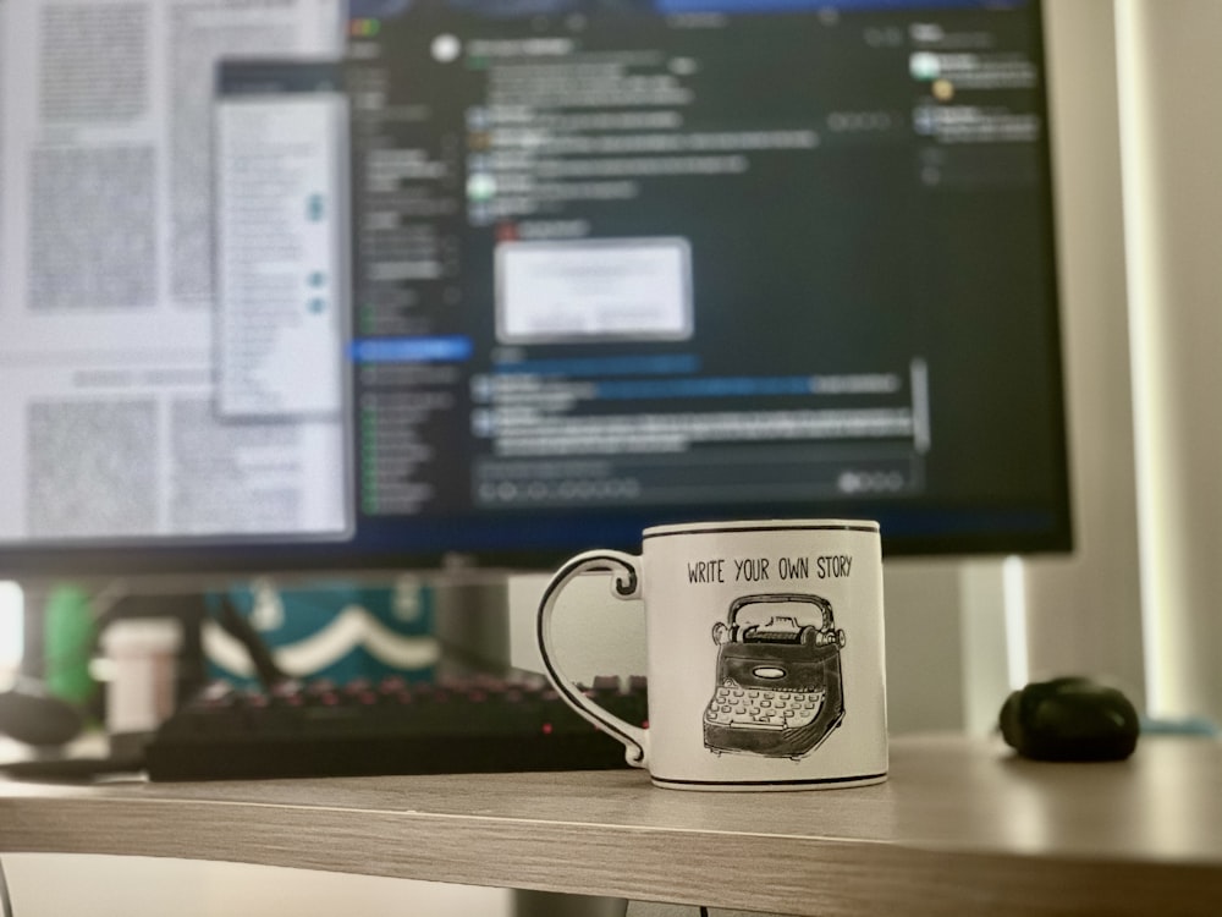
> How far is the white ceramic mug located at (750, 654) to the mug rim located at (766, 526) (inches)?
1.8 inches
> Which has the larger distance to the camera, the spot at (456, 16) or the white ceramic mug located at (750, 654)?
the spot at (456, 16)
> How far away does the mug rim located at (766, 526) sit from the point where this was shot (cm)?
63.8 centimetres
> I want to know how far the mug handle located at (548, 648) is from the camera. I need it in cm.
66.5 centimetres
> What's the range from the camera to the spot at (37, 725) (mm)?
933 millimetres
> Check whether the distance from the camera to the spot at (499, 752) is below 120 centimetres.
yes
